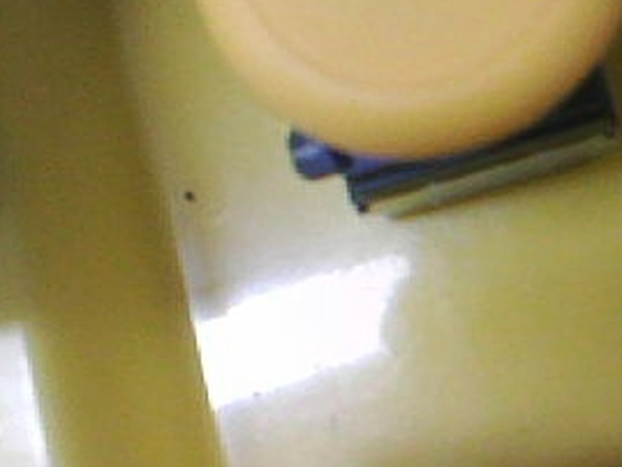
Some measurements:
(1) Of the two, point (403, 10) and point (56, 445), which one is farther back?
Solution: point (56, 445)
(2) How far are point (306, 236) and point (271, 33) from each other (centimetres)?
Solution: 7.8 centimetres
(3) Check: point (477, 199) nearer than 20 centimetres to camera? Reply YES or NO.
Solution: YES
(4) So how far away from us is point (306, 236) in this picture (centimetres)?
Solution: 17.4 centimetres
(5) Please determine how far apart point (482, 211) and point (477, 199) are. (Unit: centimetres)
Solution: 0.2 centimetres
